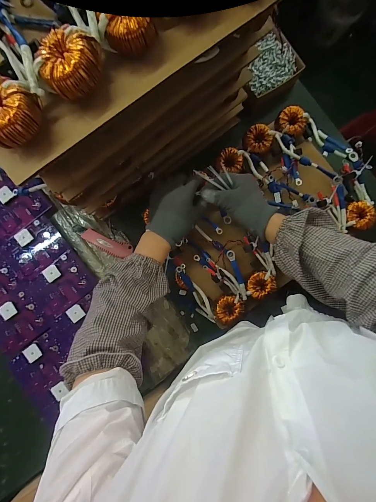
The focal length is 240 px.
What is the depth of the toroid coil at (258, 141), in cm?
51.0
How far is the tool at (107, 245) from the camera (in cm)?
55.4
